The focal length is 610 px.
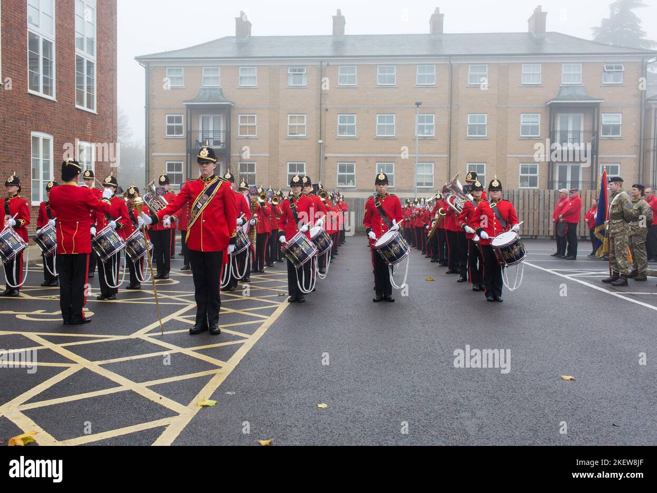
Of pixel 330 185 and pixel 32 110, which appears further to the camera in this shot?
pixel 330 185

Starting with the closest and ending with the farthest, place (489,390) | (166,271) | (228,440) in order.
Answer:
(228,440) → (489,390) → (166,271)

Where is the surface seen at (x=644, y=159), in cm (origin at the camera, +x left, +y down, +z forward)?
(-2322, -640, 4528)

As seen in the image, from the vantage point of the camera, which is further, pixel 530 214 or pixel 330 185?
pixel 330 185

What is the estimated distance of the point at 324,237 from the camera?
35.9ft

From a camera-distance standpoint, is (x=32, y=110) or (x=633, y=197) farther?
(x=32, y=110)

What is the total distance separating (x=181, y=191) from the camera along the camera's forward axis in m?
7.85

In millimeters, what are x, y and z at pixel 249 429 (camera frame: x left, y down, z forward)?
(561, 1301, 4373)

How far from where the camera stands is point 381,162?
44.2 metres

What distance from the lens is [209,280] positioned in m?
7.83

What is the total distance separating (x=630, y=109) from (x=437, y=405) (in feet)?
146

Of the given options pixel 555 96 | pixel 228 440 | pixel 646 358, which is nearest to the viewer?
pixel 228 440

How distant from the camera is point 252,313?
30.7 ft

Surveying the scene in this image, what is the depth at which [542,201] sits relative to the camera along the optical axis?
3364 centimetres

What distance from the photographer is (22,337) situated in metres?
7.38

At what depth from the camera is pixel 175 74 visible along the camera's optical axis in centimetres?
4477

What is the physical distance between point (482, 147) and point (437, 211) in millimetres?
27523

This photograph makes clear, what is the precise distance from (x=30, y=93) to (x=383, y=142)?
1082 inches

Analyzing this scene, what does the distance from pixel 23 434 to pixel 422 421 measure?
2.82m

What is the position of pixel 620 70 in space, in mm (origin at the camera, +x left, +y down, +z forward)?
(-20538, -12388, 43237)

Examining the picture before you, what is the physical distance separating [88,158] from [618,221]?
19.5 meters

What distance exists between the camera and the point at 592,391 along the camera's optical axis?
5.36 m

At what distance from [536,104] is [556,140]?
2.92 meters
